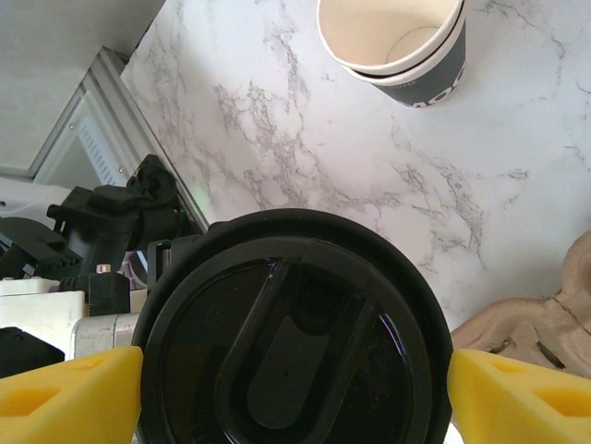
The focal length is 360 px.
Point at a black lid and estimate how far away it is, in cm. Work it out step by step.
Position in the image: (283, 338)
Edges: (138, 326), (445, 326)
Apparent size = 445 - 138 = 307 px
Actual size: about 8.4 cm
Depth = focal length * actual size / apparent size = 360 * 8.4 / 307 = 9.9 cm
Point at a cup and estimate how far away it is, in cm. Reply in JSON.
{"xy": [376, 37], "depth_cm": 27.6}
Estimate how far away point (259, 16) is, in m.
0.41
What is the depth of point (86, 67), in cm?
57.2
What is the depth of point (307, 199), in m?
0.38
